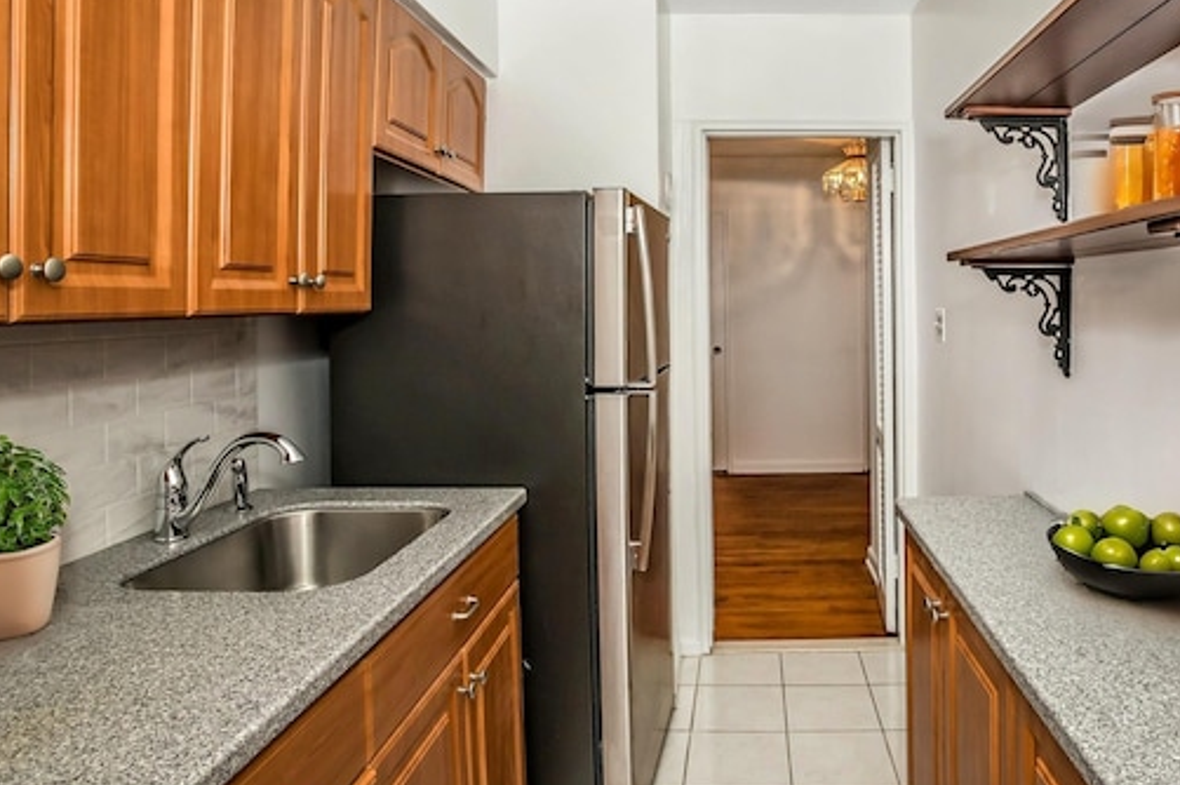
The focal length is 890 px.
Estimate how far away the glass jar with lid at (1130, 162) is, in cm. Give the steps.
Edge pixels: (1129, 116), (1128, 207)
Actual size ~ 13.5 cm
Size in the image = sqrt((1129 - 1128)**2 + (207 - 116)**2) = 91 px
Depth = focal length * actual size / size in the image = 890 * 13.5 / 91 = 132.0 cm
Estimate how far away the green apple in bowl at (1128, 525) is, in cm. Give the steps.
Edge pixels: (1102, 515), (1149, 538)
Actual size ~ 8.4 cm
Size in the image = sqrt((1149 - 1102)**2 + (538 - 515)**2) = 52 px
Depth = focal length * actual size / size in the image = 890 * 8.4 / 52 = 143.8 cm
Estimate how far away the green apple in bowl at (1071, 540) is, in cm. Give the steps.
Edge pixels: (1053, 533), (1094, 546)
Actual size ~ 6.9 cm
Size in the image = sqrt((1094 - 1053)**2 + (546 - 533)**2) = 43 px
Depth = focal length * actual size / size in the image = 890 * 6.9 / 43 = 142.8 cm
